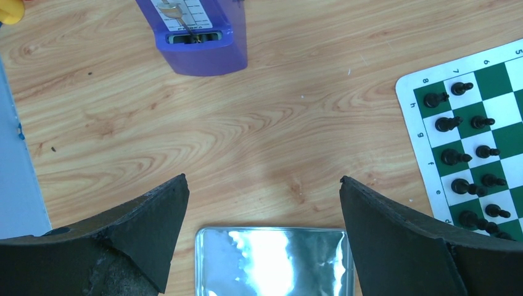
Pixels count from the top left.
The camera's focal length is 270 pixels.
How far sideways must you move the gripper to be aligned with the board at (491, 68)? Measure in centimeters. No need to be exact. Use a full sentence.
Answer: The sideways correction needed to align the end effector with the board at (491, 68) is 27 centimeters to the right.
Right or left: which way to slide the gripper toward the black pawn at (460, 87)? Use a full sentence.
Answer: Relative to the end effector, the black pawn at (460, 87) falls on the right.
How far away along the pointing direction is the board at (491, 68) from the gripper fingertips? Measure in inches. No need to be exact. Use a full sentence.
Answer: Looking down the gripper's axis, the fingertips are behind the board at (491, 68) by 8 inches.
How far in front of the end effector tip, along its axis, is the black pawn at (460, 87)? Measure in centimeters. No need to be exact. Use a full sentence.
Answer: The forward offset of the black pawn at (460, 87) from the gripper's fingertips along the tool axis is 17 centimeters.
